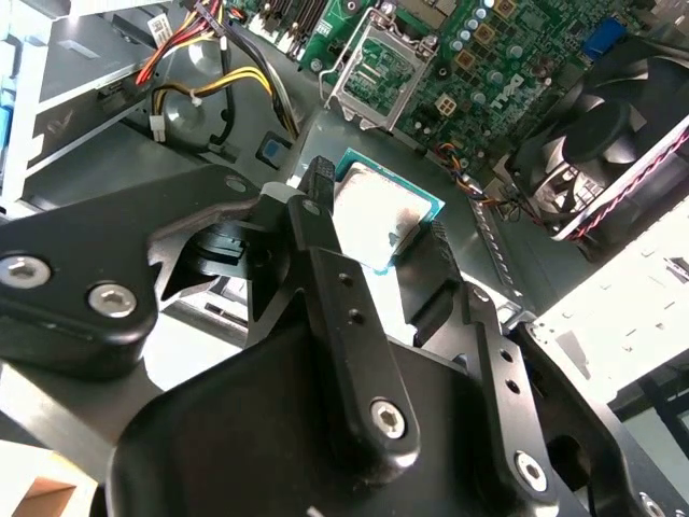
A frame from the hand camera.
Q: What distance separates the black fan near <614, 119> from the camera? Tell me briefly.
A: About 7.9 inches from the camera.
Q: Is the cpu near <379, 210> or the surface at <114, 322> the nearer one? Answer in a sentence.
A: It's the surface at <114, 322>.
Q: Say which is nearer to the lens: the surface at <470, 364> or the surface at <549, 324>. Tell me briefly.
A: The surface at <470, 364>, it seems.
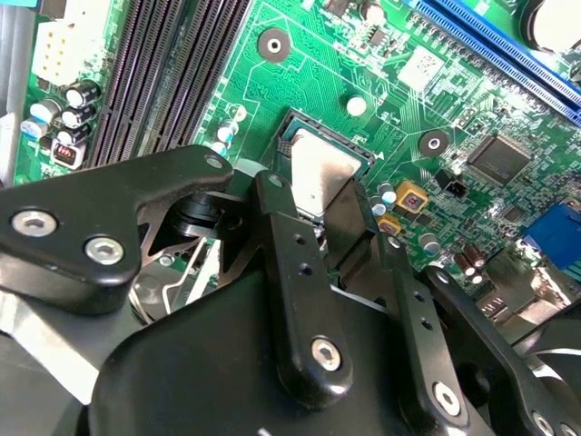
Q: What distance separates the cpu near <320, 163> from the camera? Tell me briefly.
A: About 5.9 inches from the camera.
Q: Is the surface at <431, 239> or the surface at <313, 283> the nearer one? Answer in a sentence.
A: It's the surface at <313, 283>.
